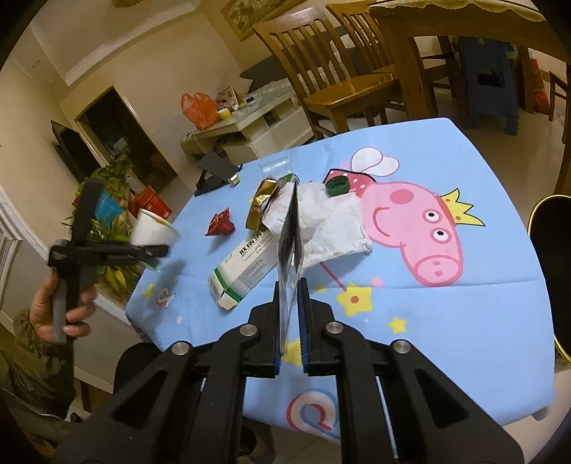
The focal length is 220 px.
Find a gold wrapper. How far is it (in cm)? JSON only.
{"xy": [261, 203], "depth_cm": 24.4}
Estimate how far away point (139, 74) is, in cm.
211.2
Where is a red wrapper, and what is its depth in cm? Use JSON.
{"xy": [220, 223], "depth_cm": 31.5}
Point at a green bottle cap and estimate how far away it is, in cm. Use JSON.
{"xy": [337, 186], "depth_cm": 27.3}
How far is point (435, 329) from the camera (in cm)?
12.0
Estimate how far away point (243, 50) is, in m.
2.593
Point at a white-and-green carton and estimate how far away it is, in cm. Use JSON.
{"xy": [246, 264], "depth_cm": 23.3}
